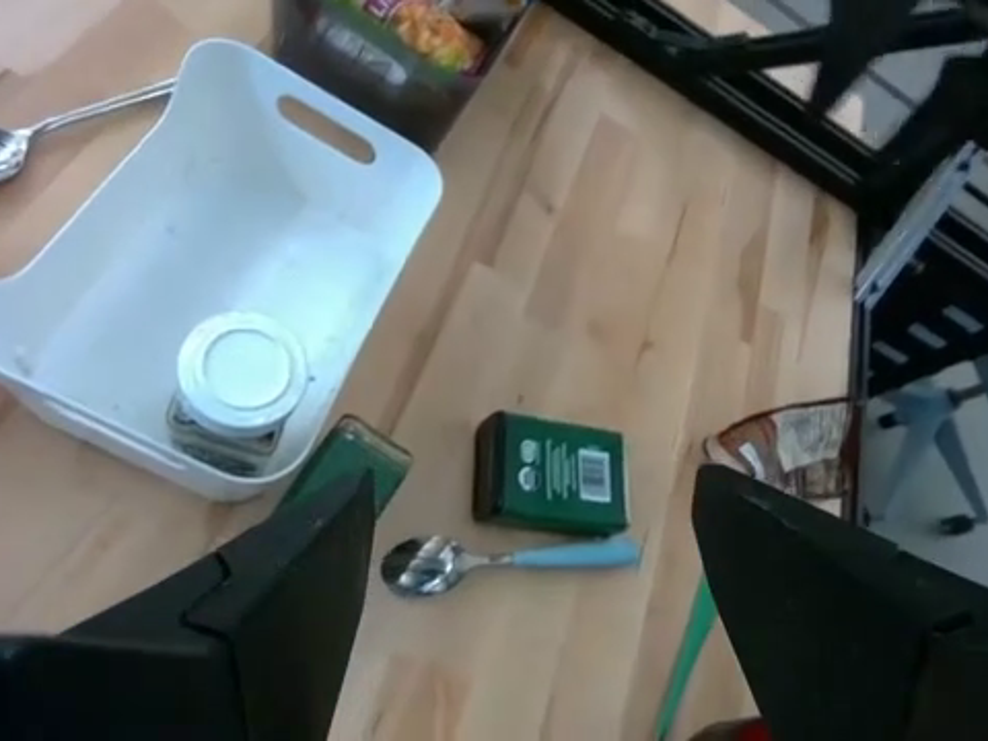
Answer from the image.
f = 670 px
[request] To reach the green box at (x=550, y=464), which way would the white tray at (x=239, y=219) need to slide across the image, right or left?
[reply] right
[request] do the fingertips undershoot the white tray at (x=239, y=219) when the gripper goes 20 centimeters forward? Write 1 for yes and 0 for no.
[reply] 1
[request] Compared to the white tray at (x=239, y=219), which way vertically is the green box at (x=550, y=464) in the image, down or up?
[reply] down
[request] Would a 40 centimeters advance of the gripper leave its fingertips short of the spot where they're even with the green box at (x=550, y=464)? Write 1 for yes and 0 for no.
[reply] 0
